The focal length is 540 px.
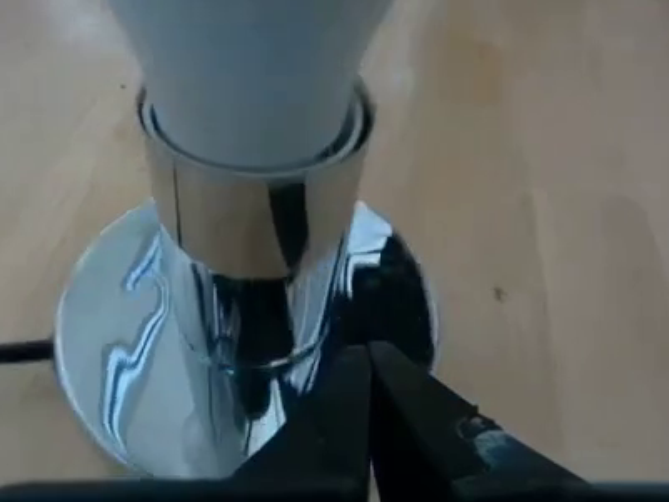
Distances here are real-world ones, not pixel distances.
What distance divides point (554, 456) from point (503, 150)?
0.123 metres

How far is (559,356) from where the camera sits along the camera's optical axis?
0.159 metres

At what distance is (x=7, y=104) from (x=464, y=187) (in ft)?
0.576

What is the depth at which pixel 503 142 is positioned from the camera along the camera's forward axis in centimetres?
22.2

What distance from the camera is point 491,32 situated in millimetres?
278

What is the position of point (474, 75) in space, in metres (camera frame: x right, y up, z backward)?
(0.064, 0.080, -0.252)

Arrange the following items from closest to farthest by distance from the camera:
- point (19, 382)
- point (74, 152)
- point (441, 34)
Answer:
point (19, 382) → point (74, 152) → point (441, 34)

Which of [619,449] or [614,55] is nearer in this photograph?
[619,449]

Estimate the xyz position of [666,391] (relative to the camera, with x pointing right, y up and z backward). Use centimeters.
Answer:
(9.6, -4.1, -15.6)

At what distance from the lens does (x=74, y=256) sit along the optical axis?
16.2cm

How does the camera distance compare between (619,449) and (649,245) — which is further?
(649,245)

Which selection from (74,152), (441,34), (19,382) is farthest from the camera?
(441,34)

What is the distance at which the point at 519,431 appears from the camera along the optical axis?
143mm

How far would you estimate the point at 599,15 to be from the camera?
30.4 centimetres

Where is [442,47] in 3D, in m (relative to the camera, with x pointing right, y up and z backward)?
(0.052, 0.097, -0.264)

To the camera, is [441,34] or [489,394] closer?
[489,394]

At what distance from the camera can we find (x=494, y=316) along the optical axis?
6.54 inches

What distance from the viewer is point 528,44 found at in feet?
0.901

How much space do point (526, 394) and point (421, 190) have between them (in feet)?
0.268

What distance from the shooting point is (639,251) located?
7.53 inches

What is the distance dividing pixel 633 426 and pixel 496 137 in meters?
0.122

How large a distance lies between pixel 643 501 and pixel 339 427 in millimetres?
39

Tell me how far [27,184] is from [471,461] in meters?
0.173
